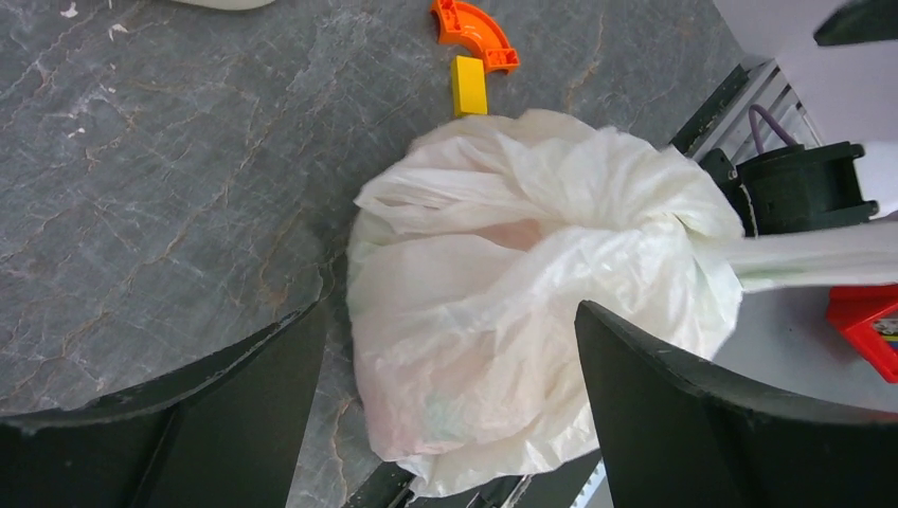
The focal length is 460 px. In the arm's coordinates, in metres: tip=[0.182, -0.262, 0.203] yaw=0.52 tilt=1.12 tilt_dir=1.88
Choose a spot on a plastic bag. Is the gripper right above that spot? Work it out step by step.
Plastic bag: at (532, 216)
Going straight down, the gripper lands at: (377, 324)
Error right in the image: about 0.064 m
Error up in the image: about 0.052 m
Image right, in the arm's axes = (cos(yaw), sin(yaw)) = (cos(0.52), sin(0.52)) = (0.868, 0.497)
Image up, in the arm's axes = (-sin(yaw), cos(yaw)) = (-0.497, 0.868)
Move = error right * image right + error up * image up = 0.064 * (0.868, 0.497) + 0.052 * (-0.497, 0.868) = (0.030, 0.077) m
New position = tip + move = (0.182, -0.262) + (0.030, 0.077) = (0.212, -0.185) m
Distance to move = sqrt(0.030^2 + 0.077^2) = 0.083 m
Lined up (within 0.02 m)? 0.083 >= 0.02, so no
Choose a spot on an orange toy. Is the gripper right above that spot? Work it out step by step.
Orange toy: at (469, 29)
Going straight down, the gripper lands at: (377, 324)
Error right in the image: about 0.091 m
Error up in the image: about 0.256 m
Image right, in the arm's axes = (cos(yaw), sin(yaw)) = (cos(0.52), sin(0.52)) = (0.868, 0.497)
Image up, in the arm's axes = (-sin(yaw), cos(yaw)) = (-0.497, 0.868)
Move = error right * image right + error up * image up = 0.091 * (0.868, 0.497) + 0.256 * (-0.497, 0.868) = (-0.048, 0.267) m
New position = tip + move = (0.182, -0.262) + (-0.048, 0.267) = (0.134, 0.005) m
Distance to move = sqrt((-0.048)^2 + 0.267^2) = 0.271 m
Lined up (within 0.02 m)? 0.271 >= 0.02, so no
